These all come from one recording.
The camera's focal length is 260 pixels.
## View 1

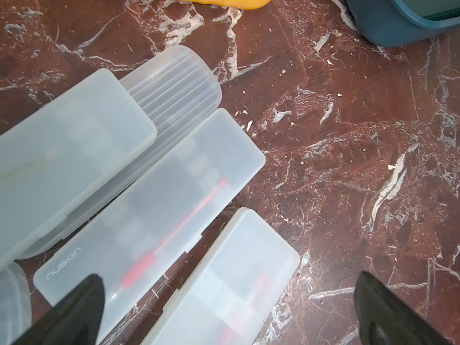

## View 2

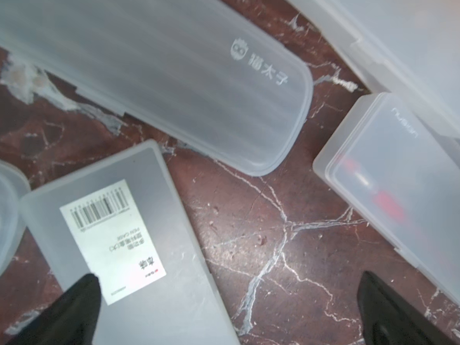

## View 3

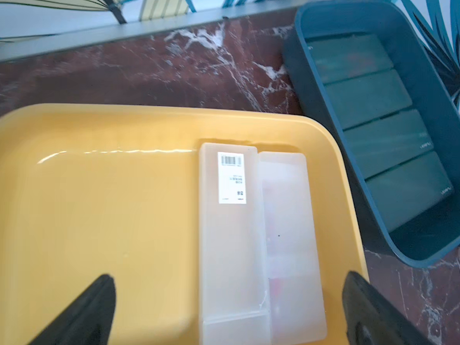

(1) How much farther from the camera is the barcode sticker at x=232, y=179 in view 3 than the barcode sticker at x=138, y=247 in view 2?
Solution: 15.1 cm
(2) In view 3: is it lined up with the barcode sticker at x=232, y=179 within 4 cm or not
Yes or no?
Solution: no
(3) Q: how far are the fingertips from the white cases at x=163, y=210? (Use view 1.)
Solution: 14.2 cm
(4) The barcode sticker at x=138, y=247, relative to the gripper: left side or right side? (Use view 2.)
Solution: left
